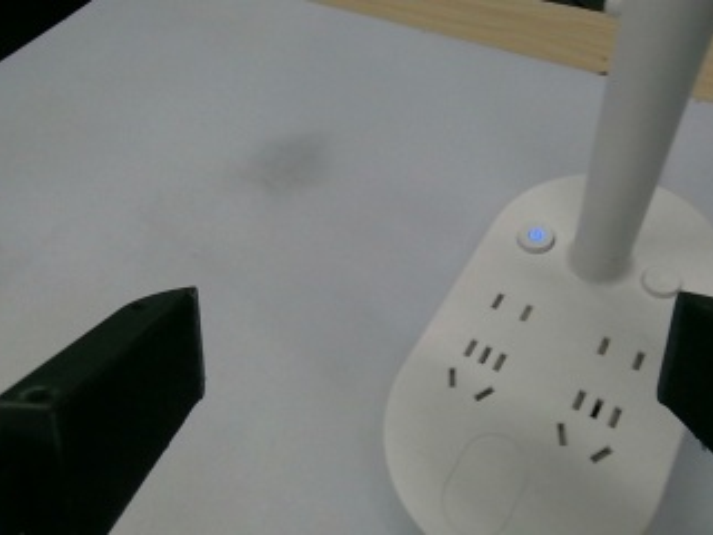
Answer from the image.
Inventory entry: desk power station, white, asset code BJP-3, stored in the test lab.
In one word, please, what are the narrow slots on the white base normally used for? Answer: Power
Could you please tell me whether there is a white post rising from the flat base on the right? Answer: Yes, there is.
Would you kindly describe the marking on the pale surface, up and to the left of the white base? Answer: A faint grey smudge
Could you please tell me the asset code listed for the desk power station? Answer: BJP-3
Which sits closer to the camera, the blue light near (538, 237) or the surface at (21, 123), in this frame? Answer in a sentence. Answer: Between the blue light near (538, 237) and the surface at (21, 123), the one more in the foreground is the blue light near (538, 237).
